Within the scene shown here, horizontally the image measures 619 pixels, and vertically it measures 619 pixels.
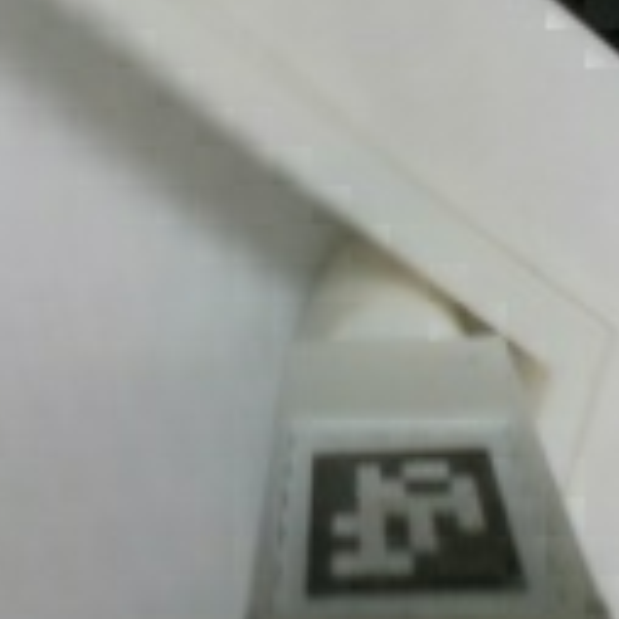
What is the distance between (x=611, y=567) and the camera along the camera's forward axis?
12.3cm

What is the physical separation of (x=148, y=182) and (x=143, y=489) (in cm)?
3.4

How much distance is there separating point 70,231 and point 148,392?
0.022 meters

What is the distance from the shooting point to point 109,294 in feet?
0.477

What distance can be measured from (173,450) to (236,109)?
0.051 meters

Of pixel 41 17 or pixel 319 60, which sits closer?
pixel 319 60

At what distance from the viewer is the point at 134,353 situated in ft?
0.482

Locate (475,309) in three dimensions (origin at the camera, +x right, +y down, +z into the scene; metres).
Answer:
(0.026, 0.000, 0.118)

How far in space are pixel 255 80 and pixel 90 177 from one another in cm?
4.3

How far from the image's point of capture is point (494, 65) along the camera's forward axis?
0.369 ft

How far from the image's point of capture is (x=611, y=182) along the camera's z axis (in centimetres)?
11.5

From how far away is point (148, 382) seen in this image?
0.485ft

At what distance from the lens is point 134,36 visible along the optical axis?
0.112 m

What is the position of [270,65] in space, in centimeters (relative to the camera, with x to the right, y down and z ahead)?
(-0.6, -2.0, 11.3)

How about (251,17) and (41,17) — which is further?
(41,17)

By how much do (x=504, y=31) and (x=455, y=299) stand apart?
0.077 ft

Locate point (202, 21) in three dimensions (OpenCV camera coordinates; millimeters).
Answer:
(-15, -23, 112)

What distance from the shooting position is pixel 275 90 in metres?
0.113

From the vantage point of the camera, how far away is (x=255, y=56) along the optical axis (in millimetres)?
112

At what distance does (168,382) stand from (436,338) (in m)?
0.055

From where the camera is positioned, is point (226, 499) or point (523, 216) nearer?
point (523, 216)
